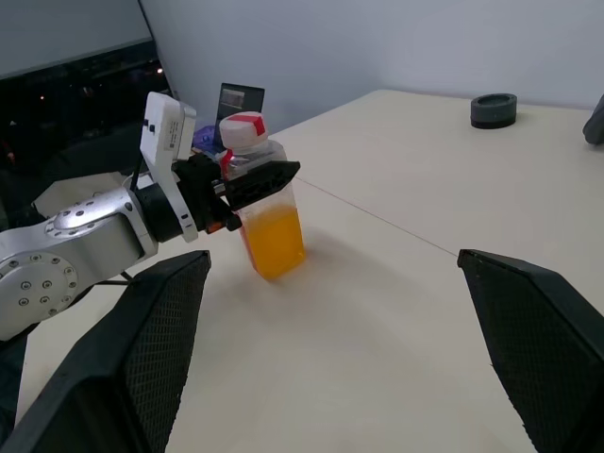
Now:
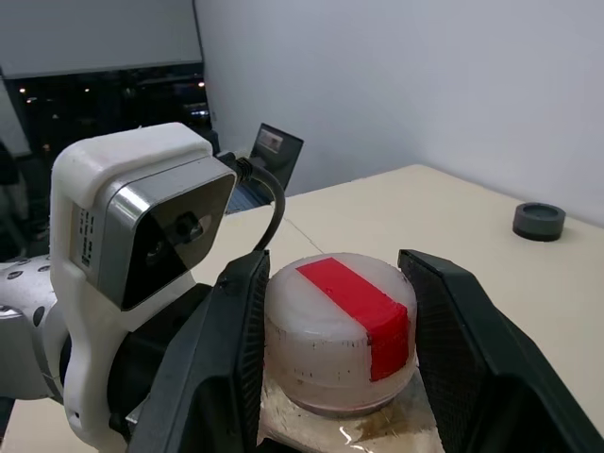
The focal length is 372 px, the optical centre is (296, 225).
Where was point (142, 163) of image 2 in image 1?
moved
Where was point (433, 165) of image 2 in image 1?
[392, 87]
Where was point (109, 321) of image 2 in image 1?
moved
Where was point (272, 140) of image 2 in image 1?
[234, 97]
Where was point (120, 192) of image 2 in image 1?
moved
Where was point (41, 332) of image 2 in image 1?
moved
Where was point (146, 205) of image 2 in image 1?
moved
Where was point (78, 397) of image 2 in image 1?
moved
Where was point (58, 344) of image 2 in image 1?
moved
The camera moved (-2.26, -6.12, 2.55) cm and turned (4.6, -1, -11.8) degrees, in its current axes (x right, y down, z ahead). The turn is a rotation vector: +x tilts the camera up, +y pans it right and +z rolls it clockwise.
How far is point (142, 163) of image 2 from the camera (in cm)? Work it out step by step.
Same point in image 1: it moved, so can't triangulate
Depth by eye: about 10.2 cm
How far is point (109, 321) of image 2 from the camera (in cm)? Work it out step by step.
Same point in image 1: it moved, so can't triangulate
Depth by eye: about 12.5 cm
